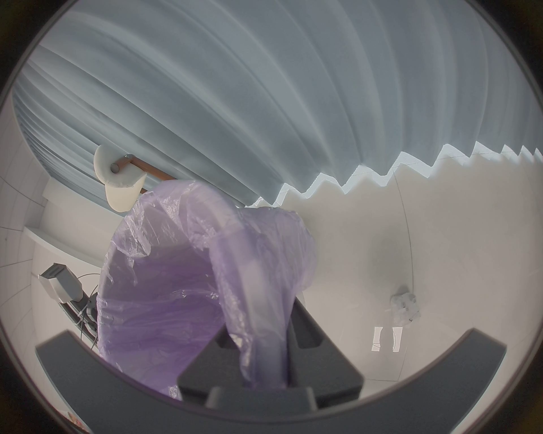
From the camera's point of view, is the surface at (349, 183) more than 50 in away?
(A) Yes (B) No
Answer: (B) No
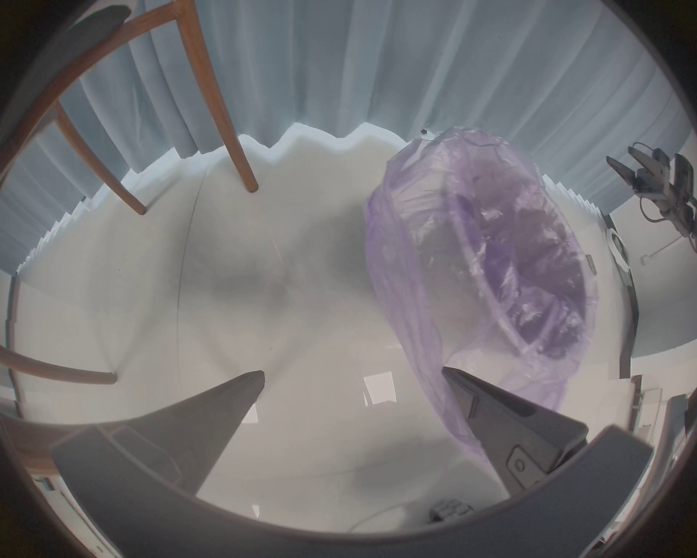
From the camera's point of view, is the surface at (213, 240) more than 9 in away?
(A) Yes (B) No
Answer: (A) Yes
